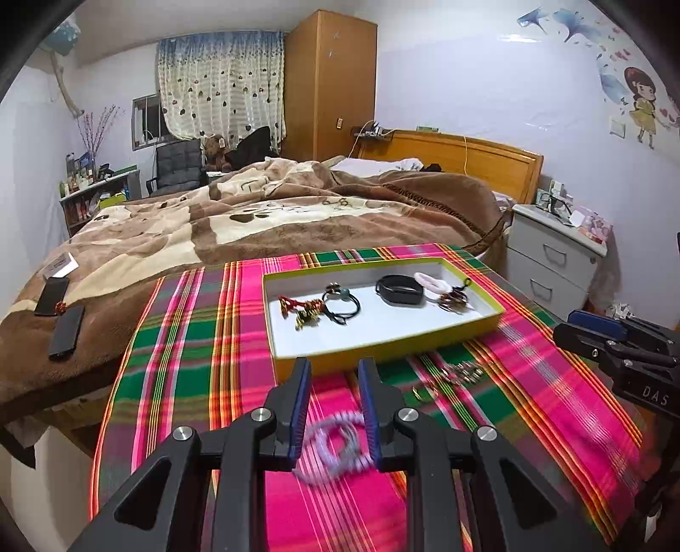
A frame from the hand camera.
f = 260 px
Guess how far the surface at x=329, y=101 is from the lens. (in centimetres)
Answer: Somewhere near 161.6 cm.
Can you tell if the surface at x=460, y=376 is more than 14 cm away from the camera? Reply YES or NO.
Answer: YES.
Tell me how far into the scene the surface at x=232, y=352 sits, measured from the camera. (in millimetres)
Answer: Approximately 254 mm.
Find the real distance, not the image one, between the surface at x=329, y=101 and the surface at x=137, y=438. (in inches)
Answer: Just about 86.9 in.
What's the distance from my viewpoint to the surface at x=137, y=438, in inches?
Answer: About 5.9 in from the camera.
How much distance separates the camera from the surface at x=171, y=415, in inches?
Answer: Its depth is about 7.1 in.
